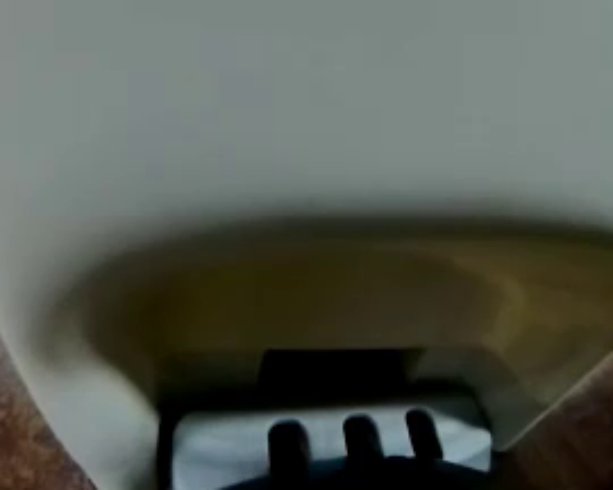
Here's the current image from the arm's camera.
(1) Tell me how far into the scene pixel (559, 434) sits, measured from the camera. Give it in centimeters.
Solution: around 13.5 centimeters
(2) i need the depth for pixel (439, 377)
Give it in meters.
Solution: around 0.120 meters
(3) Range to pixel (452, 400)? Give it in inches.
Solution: around 4.5 inches
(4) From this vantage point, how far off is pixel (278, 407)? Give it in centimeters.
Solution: around 11.2 centimeters
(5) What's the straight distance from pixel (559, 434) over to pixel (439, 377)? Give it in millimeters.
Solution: around 98 millimeters
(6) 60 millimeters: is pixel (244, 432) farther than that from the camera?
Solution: yes
